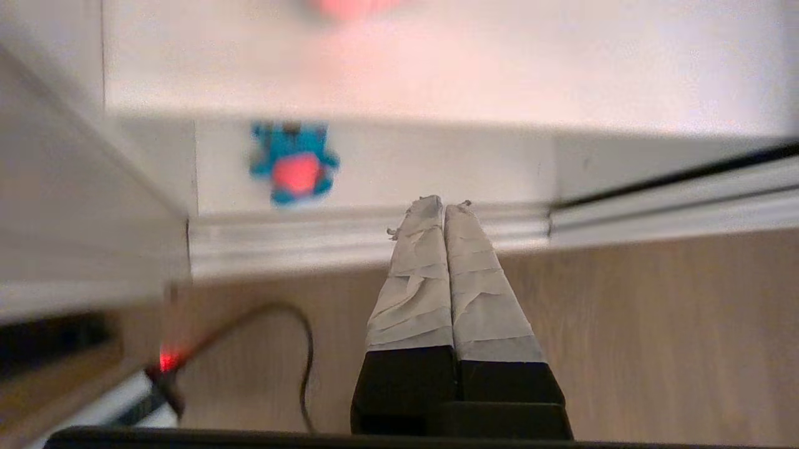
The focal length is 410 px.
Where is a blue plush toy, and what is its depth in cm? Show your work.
Location: (298, 164)
Edges: (254, 164), (338, 164)
Apparent size = 338 - 254 = 84 px
Physical size: about 14.4 cm
Depth = focal length * physical size / apparent size = 410 * 14.4 / 84 = 70.3 cm
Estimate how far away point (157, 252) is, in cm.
54.2
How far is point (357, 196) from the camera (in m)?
0.790
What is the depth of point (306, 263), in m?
0.754
